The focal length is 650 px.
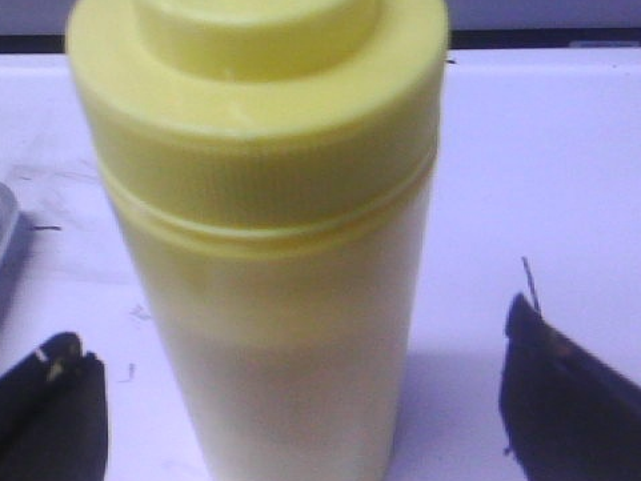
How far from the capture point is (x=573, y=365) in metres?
0.097

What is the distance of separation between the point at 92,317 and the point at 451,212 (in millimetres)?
156

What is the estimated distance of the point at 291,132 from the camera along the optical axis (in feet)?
0.299

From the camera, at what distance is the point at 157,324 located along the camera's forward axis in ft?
0.466

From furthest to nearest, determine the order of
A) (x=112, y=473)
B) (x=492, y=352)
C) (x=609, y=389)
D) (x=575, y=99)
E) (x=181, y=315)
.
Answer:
(x=575, y=99) > (x=492, y=352) > (x=112, y=473) > (x=181, y=315) > (x=609, y=389)

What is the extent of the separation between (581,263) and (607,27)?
0.165 metres

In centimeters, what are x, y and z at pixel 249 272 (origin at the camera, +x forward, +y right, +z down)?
(11.3, -1.2, 0.5)

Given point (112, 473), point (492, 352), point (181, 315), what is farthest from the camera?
point (492, 352)

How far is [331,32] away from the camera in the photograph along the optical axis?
89 millimetres

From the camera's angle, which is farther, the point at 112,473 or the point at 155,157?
the point at 112,473

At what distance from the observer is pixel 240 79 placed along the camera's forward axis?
0.090 metres

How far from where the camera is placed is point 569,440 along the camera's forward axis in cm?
9.5

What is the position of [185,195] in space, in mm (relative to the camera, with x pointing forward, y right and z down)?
(99, -20, -7)

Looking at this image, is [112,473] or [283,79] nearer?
[283,79]

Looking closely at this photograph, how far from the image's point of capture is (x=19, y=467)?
8.6 centimetres

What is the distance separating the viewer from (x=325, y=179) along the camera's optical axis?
0.097m

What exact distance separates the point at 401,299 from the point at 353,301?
24 mm

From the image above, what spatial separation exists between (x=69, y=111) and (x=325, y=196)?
27.8 centimetres

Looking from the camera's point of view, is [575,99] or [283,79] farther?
[575,99]

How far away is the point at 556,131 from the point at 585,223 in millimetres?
59

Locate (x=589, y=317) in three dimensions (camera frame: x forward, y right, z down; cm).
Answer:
(25.7, 10.1, 2.9)

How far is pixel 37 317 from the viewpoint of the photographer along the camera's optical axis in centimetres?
25.6

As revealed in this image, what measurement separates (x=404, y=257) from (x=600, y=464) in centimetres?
5.4
